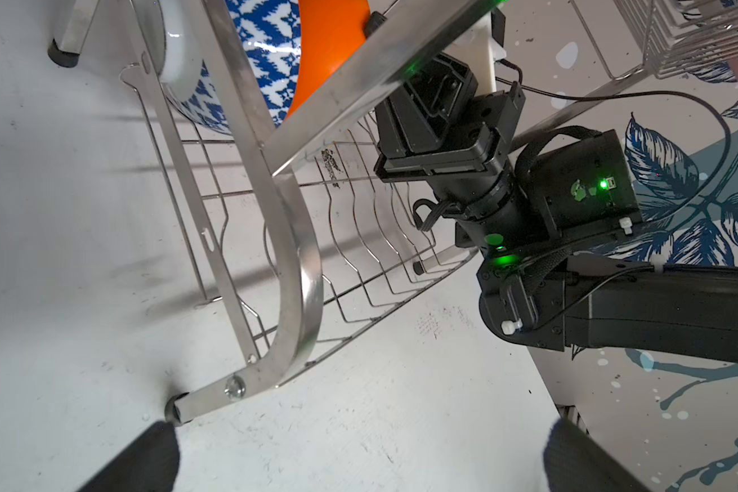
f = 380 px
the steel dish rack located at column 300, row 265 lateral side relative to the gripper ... left
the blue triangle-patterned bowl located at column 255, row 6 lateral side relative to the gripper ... left
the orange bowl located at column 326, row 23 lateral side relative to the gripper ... left
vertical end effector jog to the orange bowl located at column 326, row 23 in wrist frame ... up: 8 cm
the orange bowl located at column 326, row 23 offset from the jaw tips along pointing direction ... 17 cm
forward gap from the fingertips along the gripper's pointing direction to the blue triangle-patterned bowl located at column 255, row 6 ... 15 cm
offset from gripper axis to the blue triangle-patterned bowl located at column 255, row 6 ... left: 5 cm / up: 9 cm
